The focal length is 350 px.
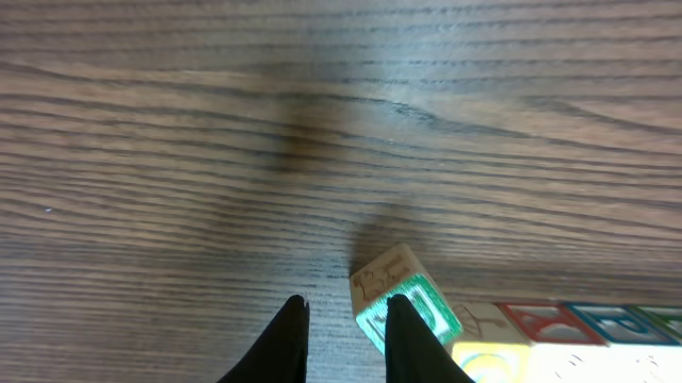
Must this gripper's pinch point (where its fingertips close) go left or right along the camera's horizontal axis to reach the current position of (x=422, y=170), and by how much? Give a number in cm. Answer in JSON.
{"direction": "right", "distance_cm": 3.4}

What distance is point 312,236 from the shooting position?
14.7 centimetres

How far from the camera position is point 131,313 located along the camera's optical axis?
0.497 ft

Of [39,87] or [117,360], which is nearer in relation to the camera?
[39,87]

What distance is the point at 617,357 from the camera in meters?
0.128

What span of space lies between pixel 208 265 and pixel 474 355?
0.112 m

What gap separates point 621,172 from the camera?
144 mm

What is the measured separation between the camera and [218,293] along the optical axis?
15.1cm

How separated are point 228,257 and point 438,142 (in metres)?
0.100

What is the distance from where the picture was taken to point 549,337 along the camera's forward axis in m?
0.131

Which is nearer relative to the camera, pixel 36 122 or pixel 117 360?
pixel 36 122

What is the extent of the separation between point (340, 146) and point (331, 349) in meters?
0.093

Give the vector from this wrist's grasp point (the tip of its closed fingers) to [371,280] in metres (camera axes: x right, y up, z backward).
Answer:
(0.012, -0.001, -0.040)

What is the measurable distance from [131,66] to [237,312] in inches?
4.28

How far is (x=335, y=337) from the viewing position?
0.158m

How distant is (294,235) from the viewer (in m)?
0.146

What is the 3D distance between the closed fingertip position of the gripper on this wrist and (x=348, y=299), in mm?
60

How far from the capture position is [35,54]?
5.04 inches

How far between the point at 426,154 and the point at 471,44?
0.148 ft

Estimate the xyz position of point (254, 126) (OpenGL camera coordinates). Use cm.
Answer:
(-3.5, 2.6, -13.6)

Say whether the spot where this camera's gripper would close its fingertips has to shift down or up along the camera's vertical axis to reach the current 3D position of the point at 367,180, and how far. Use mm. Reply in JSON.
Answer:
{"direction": "up", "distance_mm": 39}

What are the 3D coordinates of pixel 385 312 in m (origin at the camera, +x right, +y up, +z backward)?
(0.015, -0.042, -0.121)

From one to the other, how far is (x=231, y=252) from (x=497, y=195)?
11.5cm

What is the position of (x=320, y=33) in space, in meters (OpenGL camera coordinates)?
(-0.008, 0.060, -0.130)
